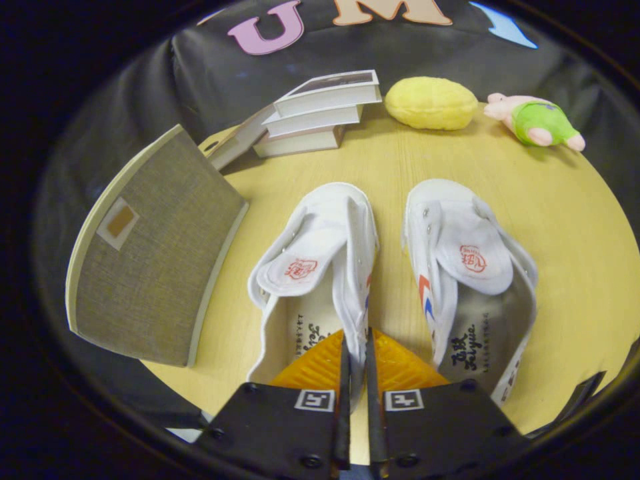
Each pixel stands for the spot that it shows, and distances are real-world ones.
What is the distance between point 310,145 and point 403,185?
7.55 inches

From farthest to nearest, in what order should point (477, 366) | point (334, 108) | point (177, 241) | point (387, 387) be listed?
1. point (334, 108)
2. point (177, 241)
3. point (477, 366)
4. point (387, 387)

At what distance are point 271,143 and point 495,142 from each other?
395mm

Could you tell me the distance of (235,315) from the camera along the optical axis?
0.720 ft

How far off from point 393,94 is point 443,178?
0.206 meters

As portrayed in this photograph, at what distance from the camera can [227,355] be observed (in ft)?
0.635

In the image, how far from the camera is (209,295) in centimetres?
24.8

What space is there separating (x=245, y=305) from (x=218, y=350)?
74 millimetres

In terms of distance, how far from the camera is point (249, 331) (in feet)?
0.666

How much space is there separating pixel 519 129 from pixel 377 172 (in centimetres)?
28.2

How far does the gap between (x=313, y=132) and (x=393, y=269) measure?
0.283 meters

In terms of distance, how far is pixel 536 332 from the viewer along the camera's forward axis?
0.099 metres

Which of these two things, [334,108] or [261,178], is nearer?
[334,108]

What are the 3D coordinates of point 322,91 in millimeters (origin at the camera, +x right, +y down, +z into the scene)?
(-12, -265, 267)

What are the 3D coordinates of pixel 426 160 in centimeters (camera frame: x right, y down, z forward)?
(14.2, -13.1, 26.0)

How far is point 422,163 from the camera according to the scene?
25.8cm

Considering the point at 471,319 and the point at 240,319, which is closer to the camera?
the point at 471,319

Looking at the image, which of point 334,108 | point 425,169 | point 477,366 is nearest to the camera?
point 477,366

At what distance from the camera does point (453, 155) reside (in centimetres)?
25.2

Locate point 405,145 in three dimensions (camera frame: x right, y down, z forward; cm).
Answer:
(12.5, -17.4, 29.5)

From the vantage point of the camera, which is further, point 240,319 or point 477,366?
point 240,319

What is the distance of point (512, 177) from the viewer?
0.199m

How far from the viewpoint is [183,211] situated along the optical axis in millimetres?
219
